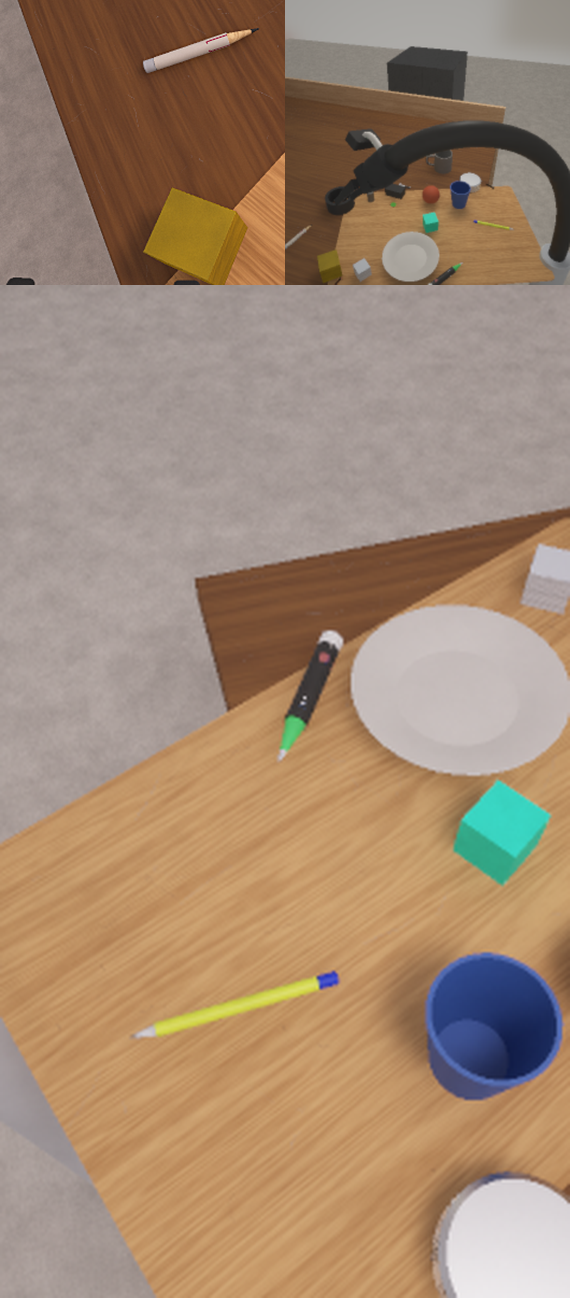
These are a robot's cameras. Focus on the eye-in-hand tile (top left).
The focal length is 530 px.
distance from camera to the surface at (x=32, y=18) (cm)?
59.3cm
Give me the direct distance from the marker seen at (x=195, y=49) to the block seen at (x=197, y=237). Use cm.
18.9cm
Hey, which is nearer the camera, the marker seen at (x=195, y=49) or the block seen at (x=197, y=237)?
the block
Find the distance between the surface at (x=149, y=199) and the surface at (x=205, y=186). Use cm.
5.1cm
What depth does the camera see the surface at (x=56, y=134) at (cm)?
139.2cm
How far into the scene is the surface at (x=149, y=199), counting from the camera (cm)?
46.6cm
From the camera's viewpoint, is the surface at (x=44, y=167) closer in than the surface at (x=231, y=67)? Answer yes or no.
no
